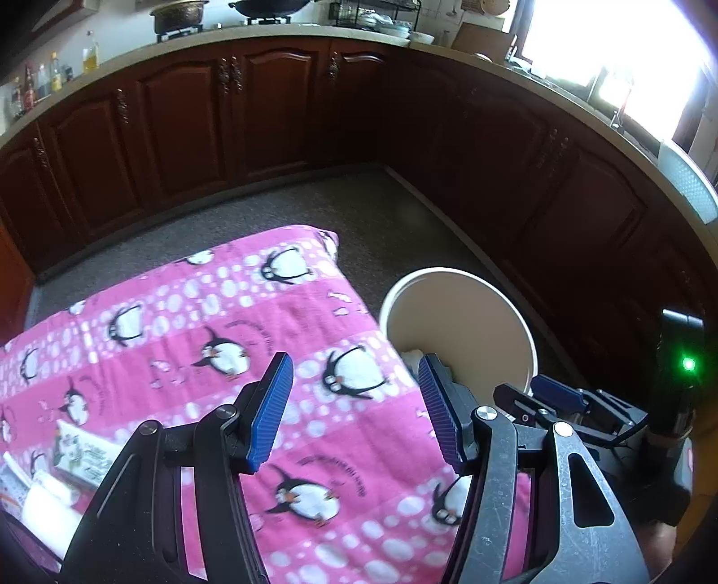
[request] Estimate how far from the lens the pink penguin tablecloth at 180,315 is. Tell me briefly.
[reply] In camera coordinates, the pink penguin tablecloth at 180,315 has a depth of 0.239 metres.
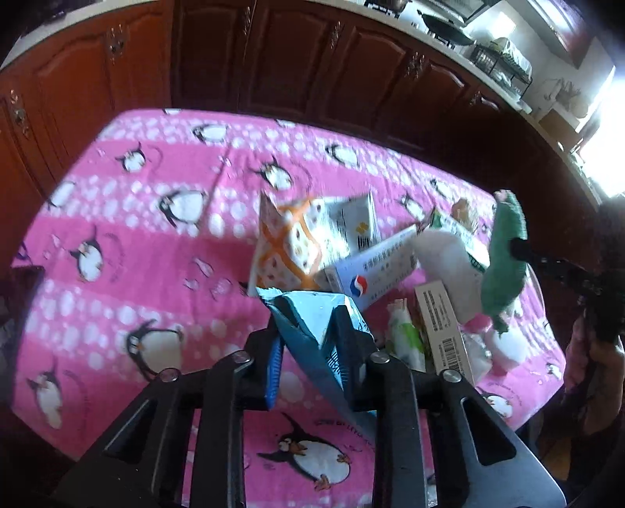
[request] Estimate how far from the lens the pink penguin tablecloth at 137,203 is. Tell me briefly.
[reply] In camera coordinates, the pink penguin tablecloth at 137,203 has a depth of 0.204 metres.
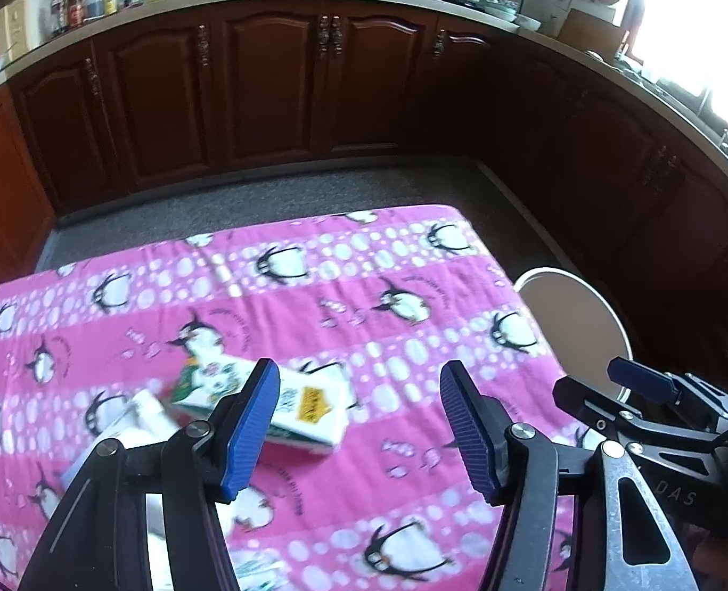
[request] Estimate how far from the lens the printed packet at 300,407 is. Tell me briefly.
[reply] In camera coordinates, the printed packet at 300,407 has a depth of 0.207 metres.
